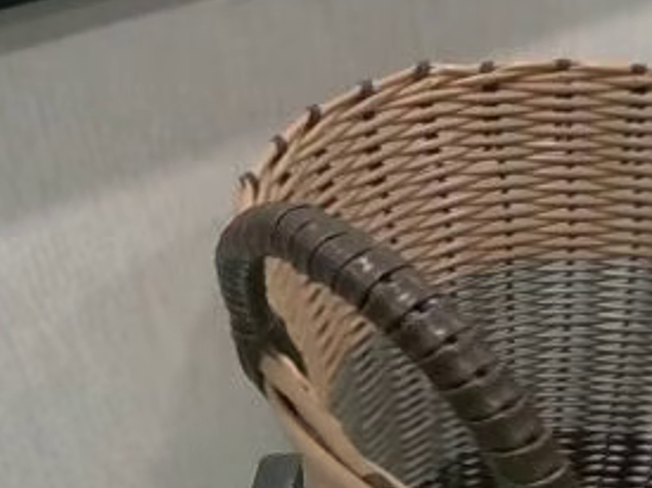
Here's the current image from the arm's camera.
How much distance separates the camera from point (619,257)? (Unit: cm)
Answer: about 51.4 cm
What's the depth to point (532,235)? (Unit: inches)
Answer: about 20.4 in
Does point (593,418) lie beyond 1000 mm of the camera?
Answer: no
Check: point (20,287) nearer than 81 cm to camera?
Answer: yes
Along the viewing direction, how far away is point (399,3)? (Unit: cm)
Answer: about 58.3 cm
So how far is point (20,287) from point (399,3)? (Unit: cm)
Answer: about 28.1 cm
